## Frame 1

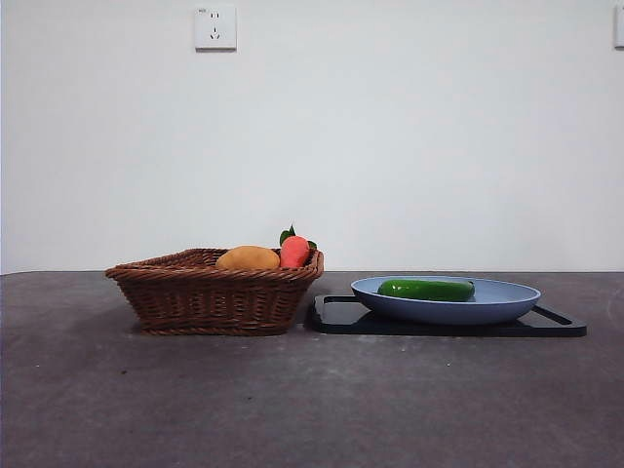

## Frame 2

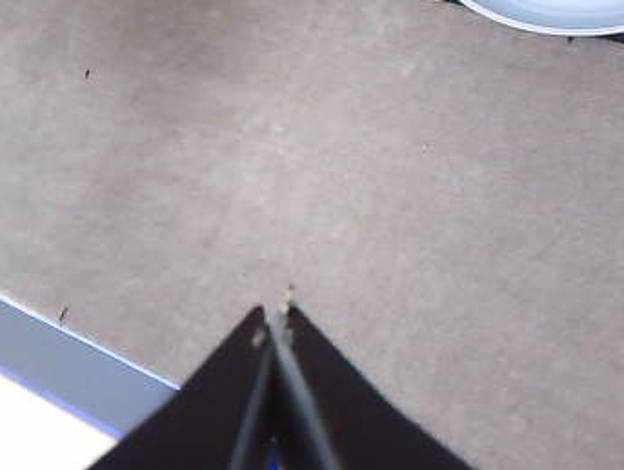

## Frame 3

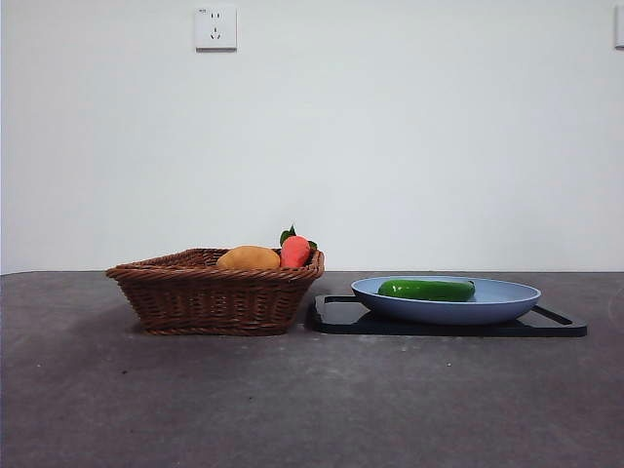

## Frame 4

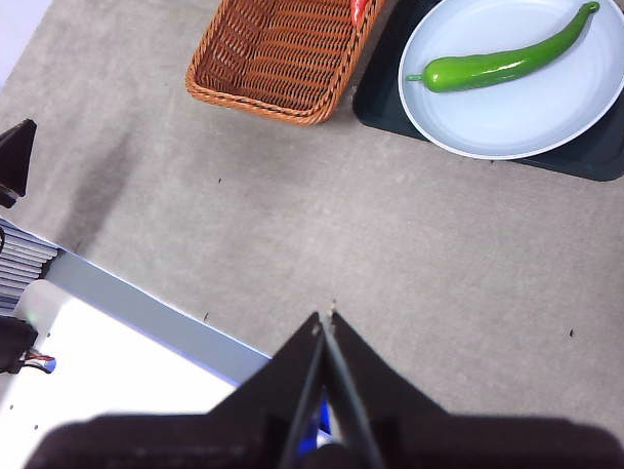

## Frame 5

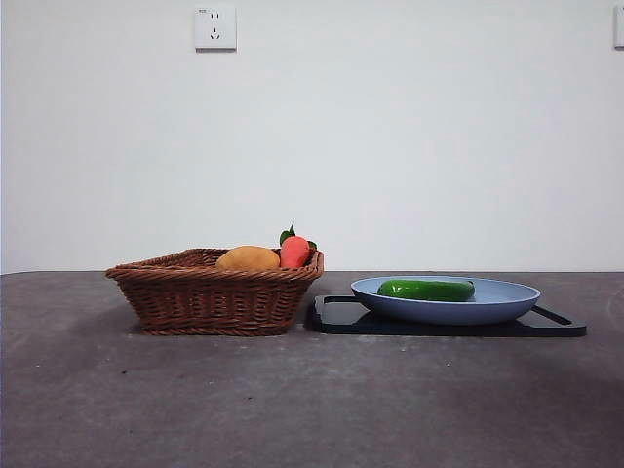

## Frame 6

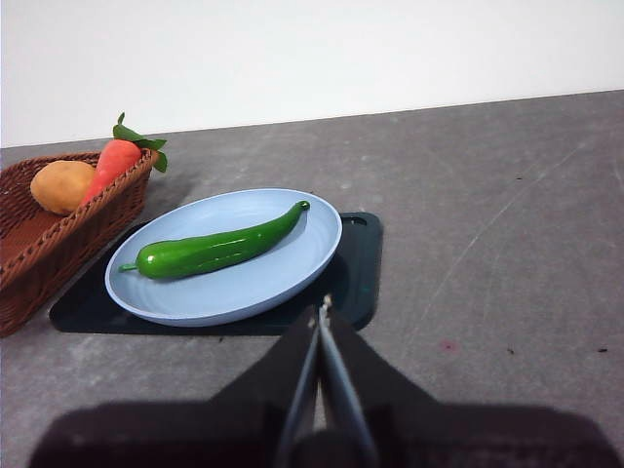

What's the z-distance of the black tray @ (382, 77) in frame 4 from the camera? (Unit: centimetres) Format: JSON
{"result_cm": 49.9}
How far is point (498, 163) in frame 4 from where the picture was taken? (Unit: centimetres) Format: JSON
{"result_cm": 42.9}
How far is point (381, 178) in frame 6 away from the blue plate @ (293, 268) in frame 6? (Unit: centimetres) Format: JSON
{"result_cm": 19.5}
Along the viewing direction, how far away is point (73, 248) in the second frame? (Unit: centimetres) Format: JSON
{"result_cm": 50.8}
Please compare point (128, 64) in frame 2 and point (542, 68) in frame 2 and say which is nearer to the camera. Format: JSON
{"result": "point (542, 68) in frame 2"}
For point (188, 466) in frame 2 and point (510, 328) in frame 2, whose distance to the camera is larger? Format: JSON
{"result": "point (510, 328) in frame 2"}
